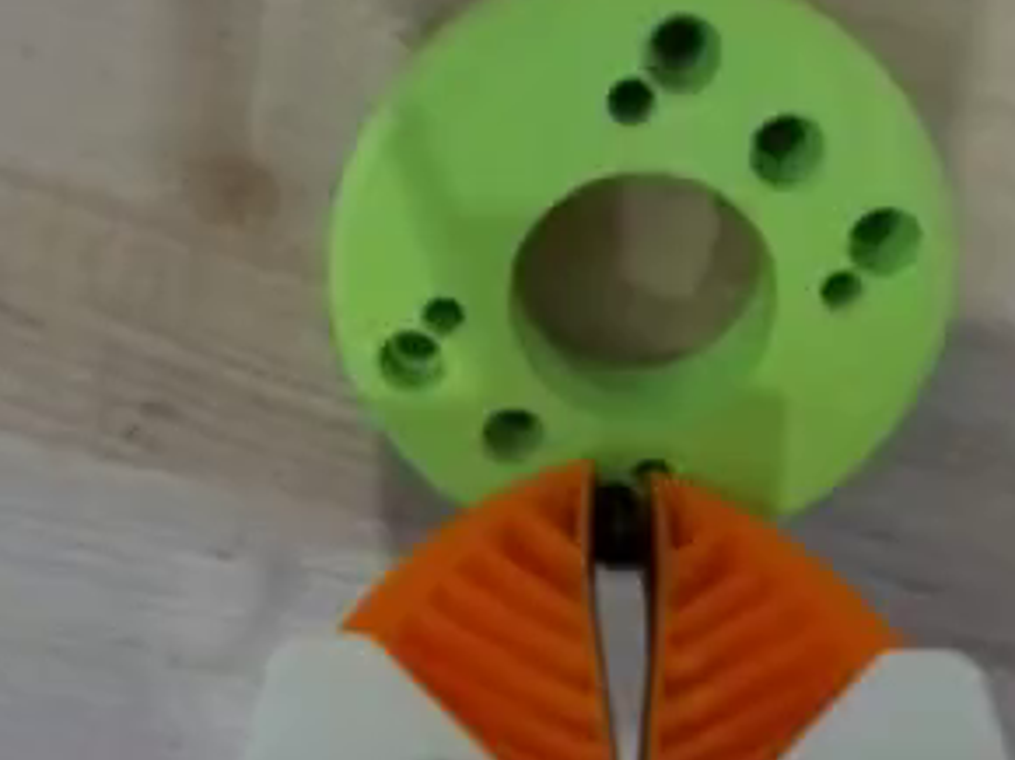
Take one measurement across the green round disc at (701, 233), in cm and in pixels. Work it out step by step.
Real size ~ 9.1 cm
Opposite edges: (335, 221), (950, 242)
Size in the image = sqrt((950 - 335)**2 + (242 - 221)**2) = 615 px
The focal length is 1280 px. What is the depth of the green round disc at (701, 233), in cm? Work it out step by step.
Distance = focal length * real size / size in the image = 1280 * 9.1 / 615 = 18.9 cm
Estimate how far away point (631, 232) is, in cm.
19.8
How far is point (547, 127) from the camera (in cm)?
19.2
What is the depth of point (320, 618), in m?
0.234
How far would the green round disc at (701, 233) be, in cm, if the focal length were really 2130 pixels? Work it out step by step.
Distance = focal length * real size / size in the image = 2130 * 9.1 / 615 = 31.5 cm
